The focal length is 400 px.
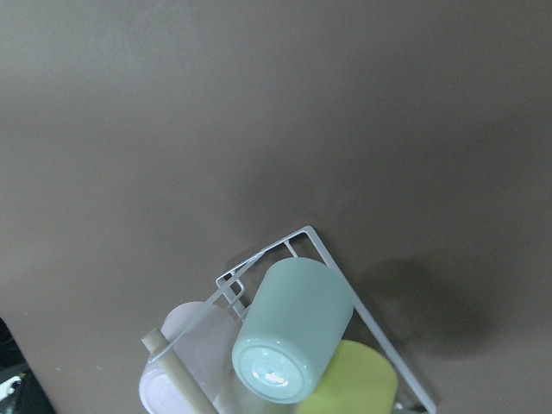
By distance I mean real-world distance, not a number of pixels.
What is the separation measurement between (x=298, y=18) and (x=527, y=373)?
38.4 centimetres

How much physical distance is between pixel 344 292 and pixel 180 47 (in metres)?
0.263

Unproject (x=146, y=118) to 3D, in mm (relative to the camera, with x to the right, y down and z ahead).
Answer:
(-137, -96, 423)

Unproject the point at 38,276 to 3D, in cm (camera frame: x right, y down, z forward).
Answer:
(-39.3, 11.1, 66.1)

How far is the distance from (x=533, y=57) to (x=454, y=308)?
226 millimetres

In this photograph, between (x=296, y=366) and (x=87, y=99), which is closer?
(x=296, y=366)

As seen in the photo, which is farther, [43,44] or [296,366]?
[43,44]

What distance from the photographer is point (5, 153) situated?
1.785ft

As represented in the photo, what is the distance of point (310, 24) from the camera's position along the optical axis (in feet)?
1.037

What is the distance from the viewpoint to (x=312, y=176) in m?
0.376

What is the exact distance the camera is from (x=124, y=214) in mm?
505

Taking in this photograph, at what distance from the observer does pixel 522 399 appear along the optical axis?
397 millimetres

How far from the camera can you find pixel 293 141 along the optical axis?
14.46 inches

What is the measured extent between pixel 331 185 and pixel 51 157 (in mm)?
368

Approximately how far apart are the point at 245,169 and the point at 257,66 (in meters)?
0.101

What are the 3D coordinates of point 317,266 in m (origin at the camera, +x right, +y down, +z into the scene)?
(0.032, 0.045, 0.315)

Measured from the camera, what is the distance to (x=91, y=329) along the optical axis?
26.45 inches

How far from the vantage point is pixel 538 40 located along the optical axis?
0.264 metres

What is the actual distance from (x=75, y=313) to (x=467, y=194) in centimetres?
62.7

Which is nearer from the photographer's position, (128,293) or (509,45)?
(509,45)

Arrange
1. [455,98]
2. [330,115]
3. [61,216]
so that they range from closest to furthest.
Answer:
[455,98], [330,115], [61,216]

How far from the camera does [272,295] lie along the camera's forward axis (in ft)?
0.979

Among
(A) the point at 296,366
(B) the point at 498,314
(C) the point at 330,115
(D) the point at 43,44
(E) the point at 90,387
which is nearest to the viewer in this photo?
(A) the point at 296,366
